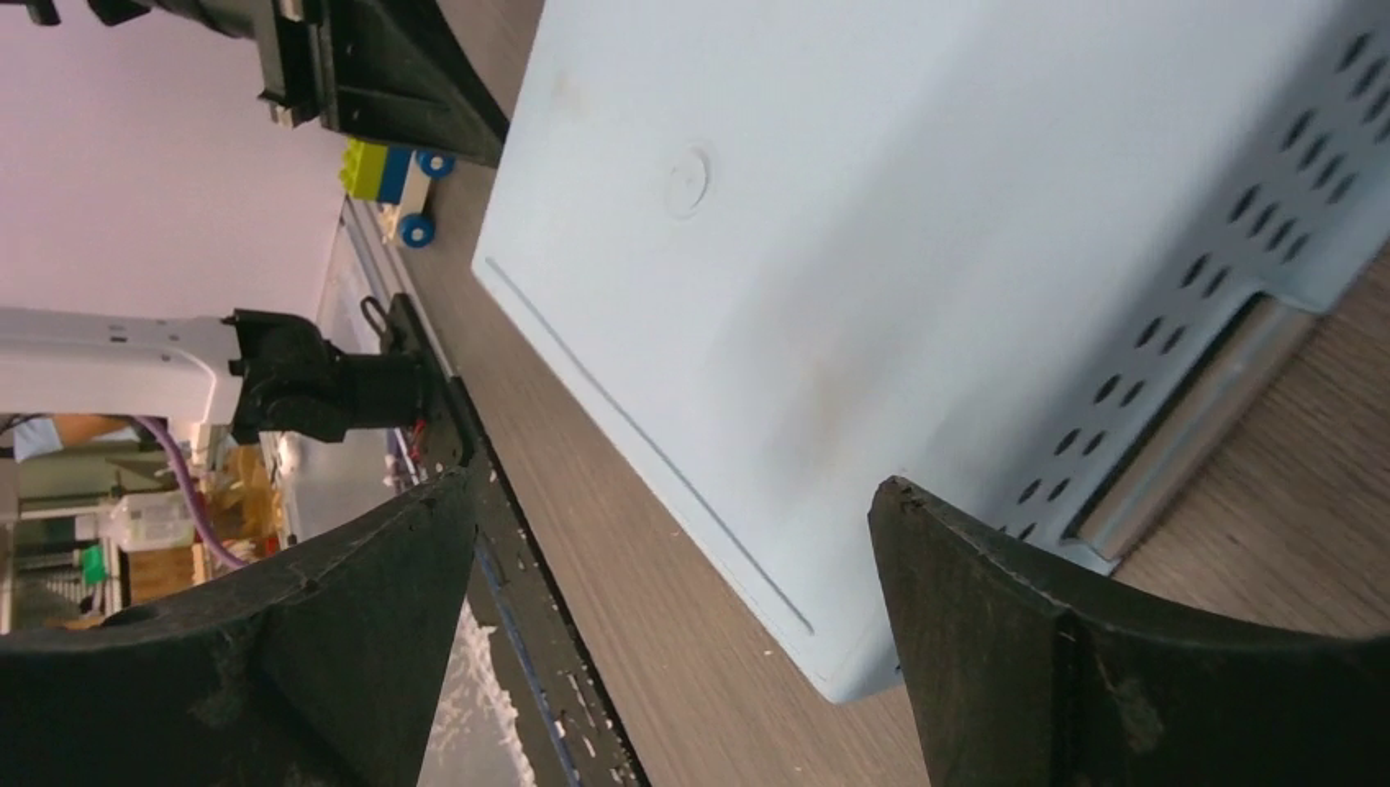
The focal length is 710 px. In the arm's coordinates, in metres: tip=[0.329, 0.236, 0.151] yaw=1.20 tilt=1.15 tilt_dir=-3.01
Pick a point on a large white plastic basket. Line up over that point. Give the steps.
Large white plastic basket: at (890, 230)
Spot straight below the gripper: (829, 477)
Offset right in the picture ≈ 0.020 m
Offset up in the picture ≈ 0.061 m
Picture right, in the arm's axes = (cos(yaw), sin(yaw)) = (cos(1.20), sin(1.20)) = (0.362, 0.932)
Picture up, in the arm's axes = (-sin(yaw), cos(yaw)) = (-0.932, 0.362)
Move = offset right × picture right + offset up × picture up = 0.020 × (0.362, 0.932) + 0.061 × (-0.932, 0.362) = (-0.050, 0.041) m
Target = tip + move = (0.329, 0.236) + (-0.050, 0.041) = (0.279, 0.277) m
Length of the move = √((-0.050)² + 0.041²) = 0.065 m
Lined up to begin with (within 0.02 m)? 0.065 ≥ 0.02, so no
